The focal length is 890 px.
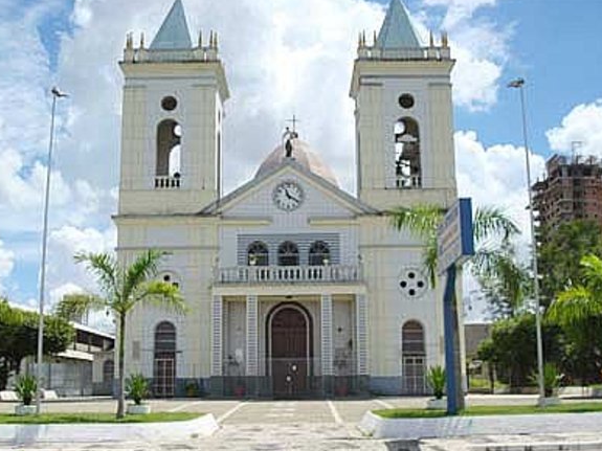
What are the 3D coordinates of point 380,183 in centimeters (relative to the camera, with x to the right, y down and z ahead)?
(368, -194, 4108)

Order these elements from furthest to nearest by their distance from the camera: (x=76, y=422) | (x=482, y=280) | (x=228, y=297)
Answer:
1. (x=228, y=297)
2. (x=482, y=280)
3. (x=76, y=422)

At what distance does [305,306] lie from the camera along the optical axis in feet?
132

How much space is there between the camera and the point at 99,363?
44.5m

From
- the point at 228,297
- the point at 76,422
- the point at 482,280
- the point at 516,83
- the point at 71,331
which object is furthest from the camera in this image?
the point at 71,331

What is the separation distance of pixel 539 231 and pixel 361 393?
44528 mm

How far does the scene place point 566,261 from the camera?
199ft

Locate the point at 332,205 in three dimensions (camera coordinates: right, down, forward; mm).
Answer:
(1433, -908, 40475)

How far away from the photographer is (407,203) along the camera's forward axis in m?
40.8

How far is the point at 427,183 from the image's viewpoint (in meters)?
41.2

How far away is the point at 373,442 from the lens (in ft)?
58.6

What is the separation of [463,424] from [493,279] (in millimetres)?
5424

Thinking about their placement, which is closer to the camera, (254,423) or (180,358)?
(254,423)

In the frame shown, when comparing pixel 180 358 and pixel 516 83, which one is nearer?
pixel 516 83

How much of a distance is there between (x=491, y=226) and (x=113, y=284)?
970 centimetres

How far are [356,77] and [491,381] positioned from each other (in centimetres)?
1938

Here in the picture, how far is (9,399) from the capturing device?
42.1 metres

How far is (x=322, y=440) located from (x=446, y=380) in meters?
3.16

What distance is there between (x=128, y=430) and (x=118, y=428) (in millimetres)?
207

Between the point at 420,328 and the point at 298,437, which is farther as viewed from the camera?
the point at 420,328

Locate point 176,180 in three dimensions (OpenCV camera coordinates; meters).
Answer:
(-5.76, -2.08, 40.98)

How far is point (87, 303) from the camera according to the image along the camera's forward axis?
890 inches

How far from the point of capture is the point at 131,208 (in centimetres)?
4041
